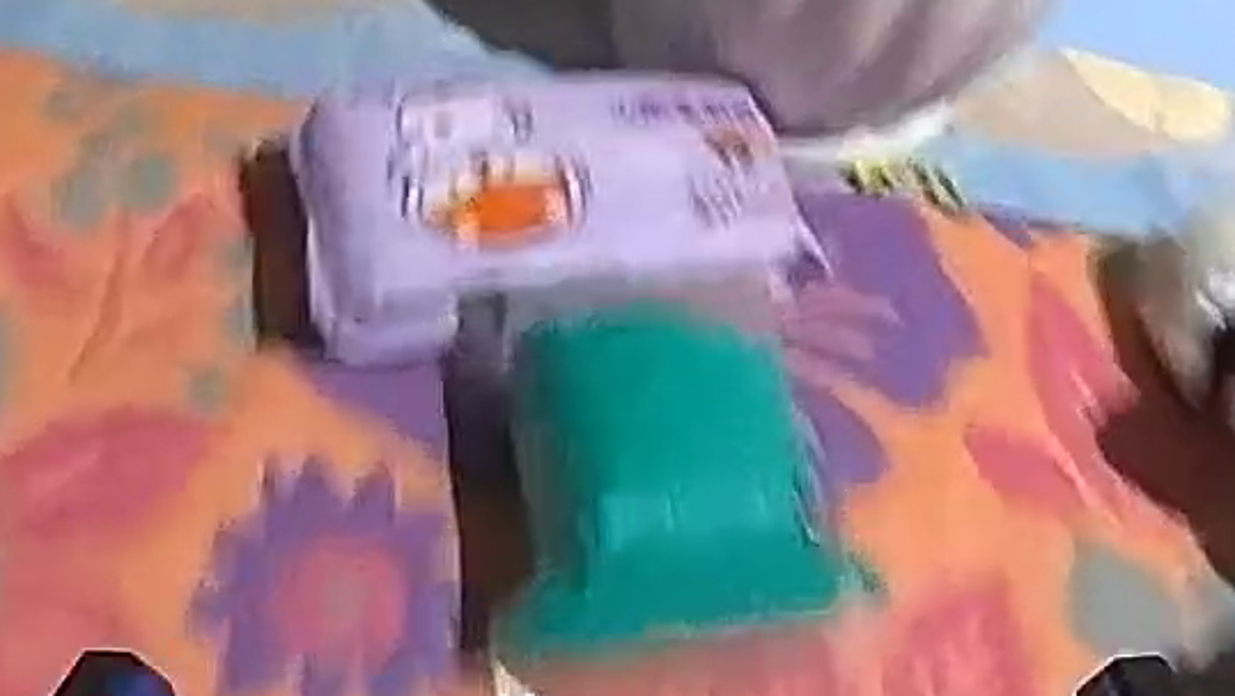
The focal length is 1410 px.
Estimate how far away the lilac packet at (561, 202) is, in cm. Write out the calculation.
True size ~ 7.9 cm
Opposite edges: (309, 237), (786, 171)
Size in the image = sqrt((786 - 309)**2 + (237 - 171)**2) = 482 px
Depth = focal length * true size / size in the image = 1410 * 7.9 / 482 = 23.1 cm
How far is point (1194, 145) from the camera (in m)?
0.314
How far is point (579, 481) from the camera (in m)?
0.183
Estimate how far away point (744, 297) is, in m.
0.217
